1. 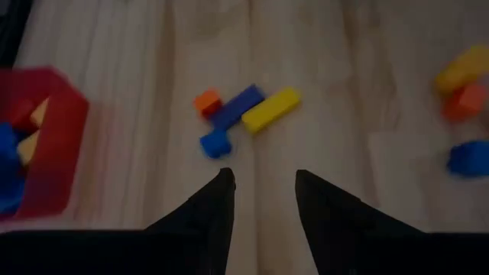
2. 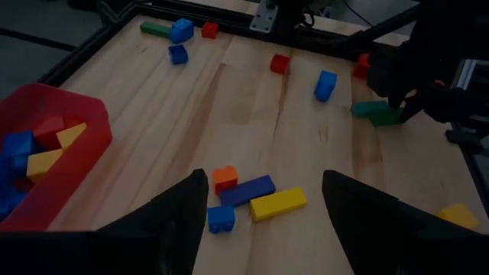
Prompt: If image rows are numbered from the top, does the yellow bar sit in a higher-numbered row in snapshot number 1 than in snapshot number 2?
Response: no

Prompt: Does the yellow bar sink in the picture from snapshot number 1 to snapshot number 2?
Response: yes

